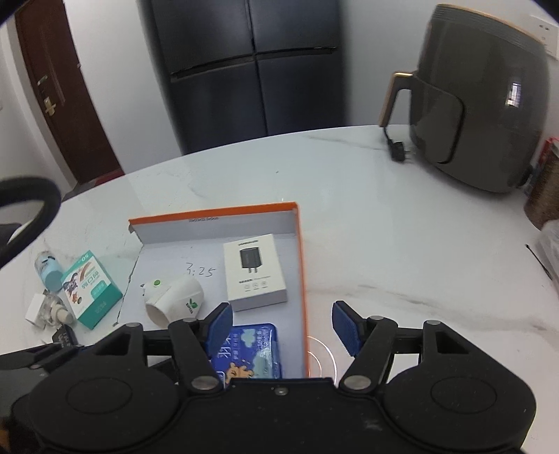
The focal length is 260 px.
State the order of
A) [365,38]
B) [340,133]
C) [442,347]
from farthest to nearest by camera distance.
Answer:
[365,38] > [340,133] > [442,347]

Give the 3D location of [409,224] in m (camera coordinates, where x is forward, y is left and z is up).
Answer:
(0.319, -0.170, 0.028)

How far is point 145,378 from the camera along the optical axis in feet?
0.174

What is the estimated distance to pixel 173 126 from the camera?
1.089 m

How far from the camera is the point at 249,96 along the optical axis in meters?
1.088

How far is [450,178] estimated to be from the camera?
376 mm

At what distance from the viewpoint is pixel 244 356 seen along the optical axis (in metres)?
0.198

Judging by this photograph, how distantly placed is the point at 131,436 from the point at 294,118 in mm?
1371

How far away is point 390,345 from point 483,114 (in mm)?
371

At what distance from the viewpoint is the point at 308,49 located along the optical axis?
0.974 metres

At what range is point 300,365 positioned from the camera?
21.8 centimetres

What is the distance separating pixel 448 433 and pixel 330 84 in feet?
4.498

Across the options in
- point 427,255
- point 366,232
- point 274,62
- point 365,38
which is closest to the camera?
point 427,255

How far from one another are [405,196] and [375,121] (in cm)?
86.8

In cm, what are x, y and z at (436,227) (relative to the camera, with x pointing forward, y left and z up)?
(31.0, -21.0, 2.4)

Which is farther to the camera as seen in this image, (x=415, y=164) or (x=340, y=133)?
(x=340, y=133)

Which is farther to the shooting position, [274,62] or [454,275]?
[274,62]

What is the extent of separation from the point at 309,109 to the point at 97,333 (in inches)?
50.69

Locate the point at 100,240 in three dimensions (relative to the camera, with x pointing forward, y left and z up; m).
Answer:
(0.364, 0.308, 0.007)

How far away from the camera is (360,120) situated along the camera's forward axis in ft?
3.827

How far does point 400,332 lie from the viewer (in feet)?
0.287

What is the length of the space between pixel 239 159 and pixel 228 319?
39.6 centimetres

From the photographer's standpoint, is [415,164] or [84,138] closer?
[415,164]
